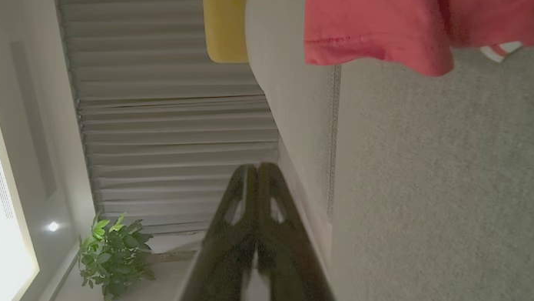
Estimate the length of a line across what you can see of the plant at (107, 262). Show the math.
True span ≈ 60.8 cm
Edge pixels: (79, 265), (146, 259)
Span in pixels = √((146 − 79)² + (265 − 259)²) = 67 px
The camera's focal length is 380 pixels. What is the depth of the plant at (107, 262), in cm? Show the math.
Distance from the camera = focal length × true span ÷ span in pixels = 380 × 60.8 ÷ 67 = 344.8 cm
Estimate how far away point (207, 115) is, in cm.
392.8
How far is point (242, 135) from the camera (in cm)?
402.8
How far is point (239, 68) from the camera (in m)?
3.774
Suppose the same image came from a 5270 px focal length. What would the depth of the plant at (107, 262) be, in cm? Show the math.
Distance from the camera = focal length × true span ÷ span in pixels = 5270 × 60.8 ÷ 67 = 4782.3 cm
